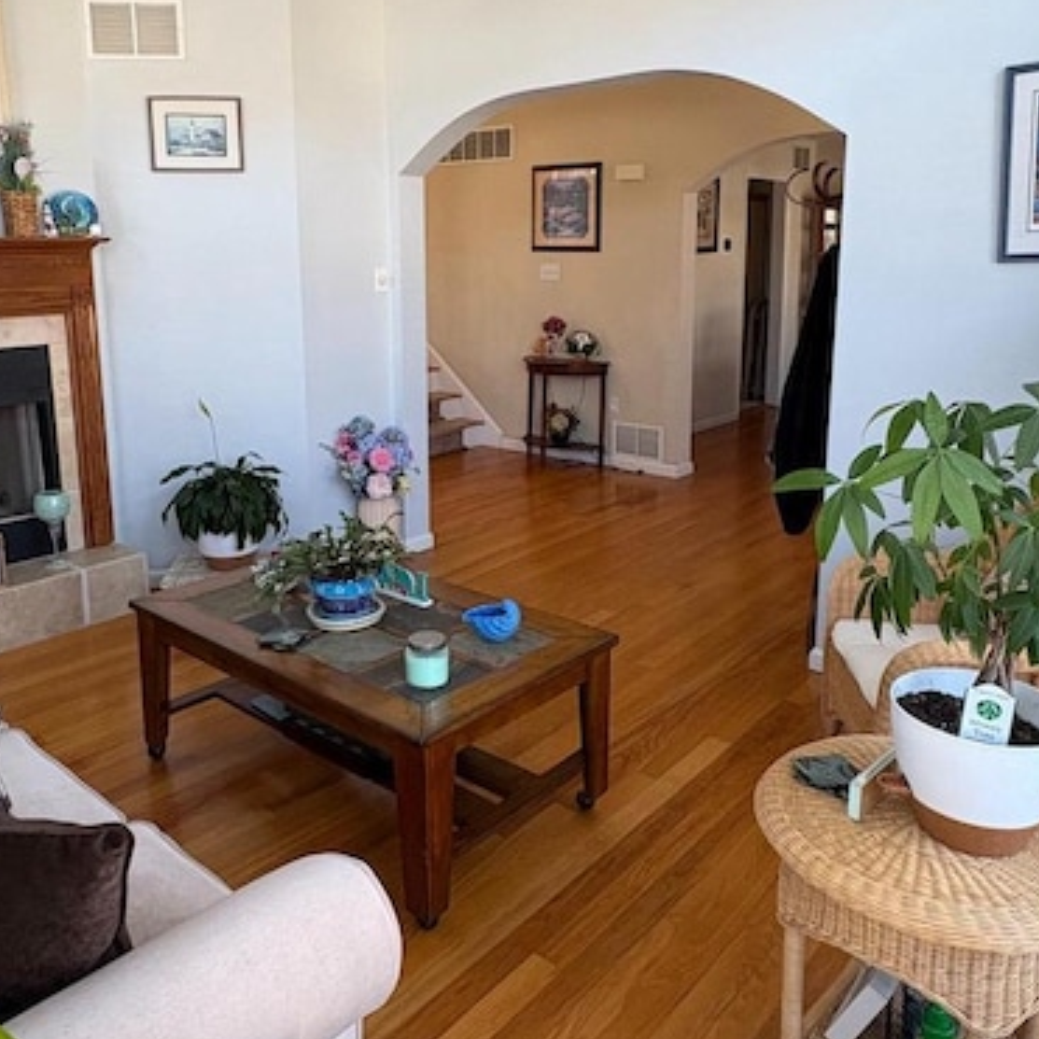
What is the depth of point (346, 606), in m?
2.47
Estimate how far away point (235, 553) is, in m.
4.10
